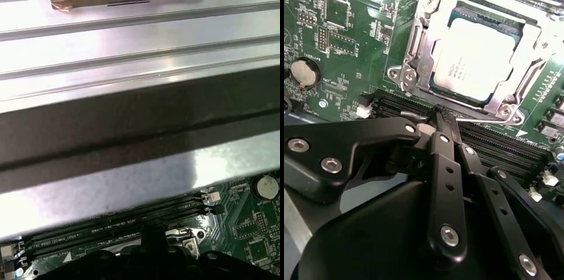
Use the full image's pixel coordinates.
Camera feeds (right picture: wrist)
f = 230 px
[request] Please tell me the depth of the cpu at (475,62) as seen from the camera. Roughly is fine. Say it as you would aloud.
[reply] Fourteen centimetres.
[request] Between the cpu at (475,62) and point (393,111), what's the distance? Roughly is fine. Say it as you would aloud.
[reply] Seven centimetres.
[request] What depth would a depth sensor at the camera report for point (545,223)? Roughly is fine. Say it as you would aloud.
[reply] Ten centimetres.
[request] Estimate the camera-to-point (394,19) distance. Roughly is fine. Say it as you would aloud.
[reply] Fourteen centimetres.
